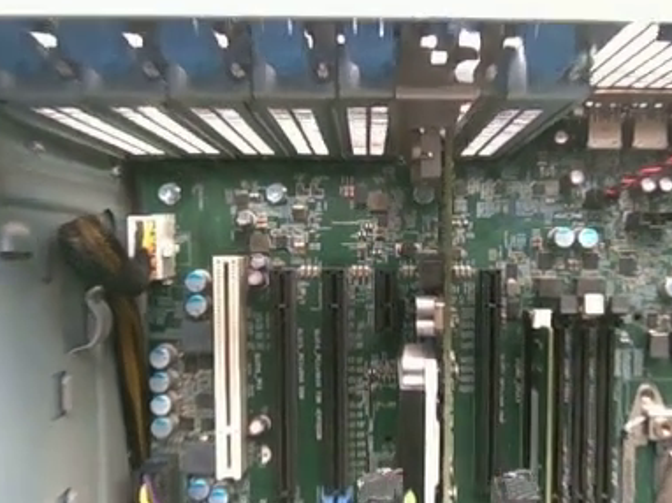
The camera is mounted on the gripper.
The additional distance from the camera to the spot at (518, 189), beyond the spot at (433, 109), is 0.099 metres.
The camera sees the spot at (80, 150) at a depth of 0.242 metres.
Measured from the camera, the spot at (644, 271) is 0.272 metres away.
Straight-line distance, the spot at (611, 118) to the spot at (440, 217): 0.077 metres.
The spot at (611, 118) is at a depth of 0.258 metres.
